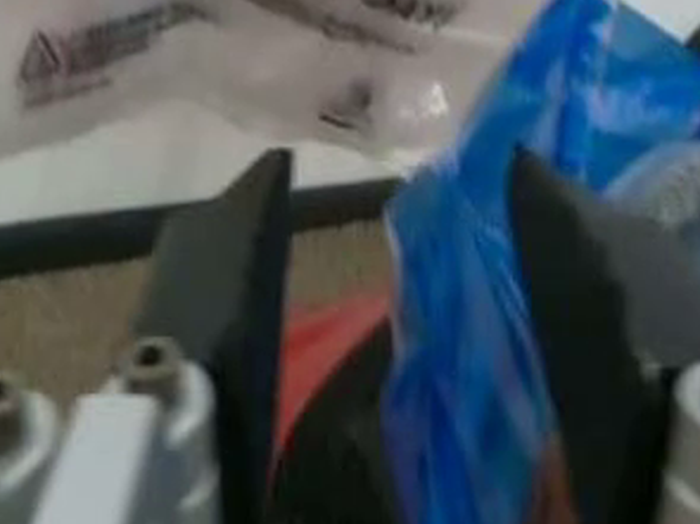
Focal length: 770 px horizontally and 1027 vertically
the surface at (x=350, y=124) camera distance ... 45.8cm
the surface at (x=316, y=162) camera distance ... 62.1cm
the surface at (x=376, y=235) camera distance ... 73.6cm
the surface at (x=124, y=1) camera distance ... 36.8cm
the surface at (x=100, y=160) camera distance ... 49.3cm
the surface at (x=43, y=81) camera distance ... 35.5cm
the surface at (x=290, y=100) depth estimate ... 43.8cm
